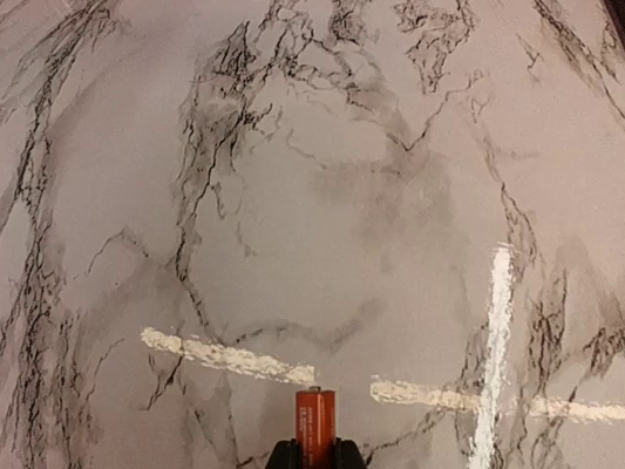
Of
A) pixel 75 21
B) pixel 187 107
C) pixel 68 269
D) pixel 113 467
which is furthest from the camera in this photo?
pixel 75 21

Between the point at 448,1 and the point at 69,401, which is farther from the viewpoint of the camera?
the point at 448,1

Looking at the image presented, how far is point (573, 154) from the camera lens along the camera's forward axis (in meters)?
0.144

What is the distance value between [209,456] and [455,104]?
0.546 ft

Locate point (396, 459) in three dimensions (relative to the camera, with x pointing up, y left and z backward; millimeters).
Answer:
(-72, -27, -111)

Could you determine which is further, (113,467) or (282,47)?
(282,47)

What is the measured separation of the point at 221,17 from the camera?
0.620 feet

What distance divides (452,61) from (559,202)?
80 millimetres

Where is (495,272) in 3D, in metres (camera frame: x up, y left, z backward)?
(-0.013, -0.065, -0.130)

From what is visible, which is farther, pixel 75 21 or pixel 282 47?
pixel 75 21

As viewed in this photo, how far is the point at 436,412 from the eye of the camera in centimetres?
11.5

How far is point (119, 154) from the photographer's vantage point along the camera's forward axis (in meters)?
0.162

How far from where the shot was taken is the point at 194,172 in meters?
0.154

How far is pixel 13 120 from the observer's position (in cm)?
18.2

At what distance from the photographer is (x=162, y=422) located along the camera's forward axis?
0.120m

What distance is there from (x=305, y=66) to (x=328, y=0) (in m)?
0.053

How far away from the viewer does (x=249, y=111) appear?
0.533 ft

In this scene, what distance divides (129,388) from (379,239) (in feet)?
0.345

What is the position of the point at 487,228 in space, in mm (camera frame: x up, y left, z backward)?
(3, -64, -136)

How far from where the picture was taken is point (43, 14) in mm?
221

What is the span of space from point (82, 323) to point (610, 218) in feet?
0.716

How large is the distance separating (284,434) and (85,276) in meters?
0.100

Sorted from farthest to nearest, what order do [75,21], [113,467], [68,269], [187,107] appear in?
[75,21], [187,107], [68,269], [113,467]
